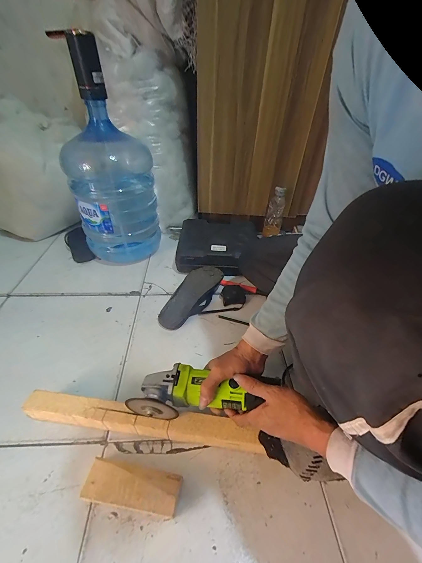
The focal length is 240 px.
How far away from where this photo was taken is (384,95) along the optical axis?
20.6cm

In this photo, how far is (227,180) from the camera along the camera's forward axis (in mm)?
897

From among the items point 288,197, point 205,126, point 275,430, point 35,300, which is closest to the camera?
point 275,430

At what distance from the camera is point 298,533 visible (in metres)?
0.39

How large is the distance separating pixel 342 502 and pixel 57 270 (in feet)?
3.04

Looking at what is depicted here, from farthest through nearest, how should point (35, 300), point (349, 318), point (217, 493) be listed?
point (35, 300) → point (217, 493) → point (349, 318)

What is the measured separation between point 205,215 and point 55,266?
0.57 meters

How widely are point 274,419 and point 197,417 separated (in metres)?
0.16

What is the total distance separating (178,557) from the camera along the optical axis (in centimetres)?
36.8

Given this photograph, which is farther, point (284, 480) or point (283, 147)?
point (283, 147)

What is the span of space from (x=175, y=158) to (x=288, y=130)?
1.318 ft

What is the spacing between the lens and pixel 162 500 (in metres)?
0.38

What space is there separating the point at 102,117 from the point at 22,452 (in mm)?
791

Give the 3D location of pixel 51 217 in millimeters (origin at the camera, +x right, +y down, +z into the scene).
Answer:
(-604, -240, 920)

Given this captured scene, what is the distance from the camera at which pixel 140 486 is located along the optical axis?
39.6cm

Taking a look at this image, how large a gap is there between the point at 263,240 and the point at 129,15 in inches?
30.83

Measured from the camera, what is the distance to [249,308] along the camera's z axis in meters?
0.73

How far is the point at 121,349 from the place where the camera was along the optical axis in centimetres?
62.3

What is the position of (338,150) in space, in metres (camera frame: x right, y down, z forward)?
(0.151, -0.154, 0.287)

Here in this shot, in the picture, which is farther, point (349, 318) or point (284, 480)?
point (284, 480)

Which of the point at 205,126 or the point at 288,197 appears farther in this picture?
the point at 288,197

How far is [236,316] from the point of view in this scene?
0.72m

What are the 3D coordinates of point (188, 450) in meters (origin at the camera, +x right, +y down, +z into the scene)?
(-0.042, 0.324, 0.467)
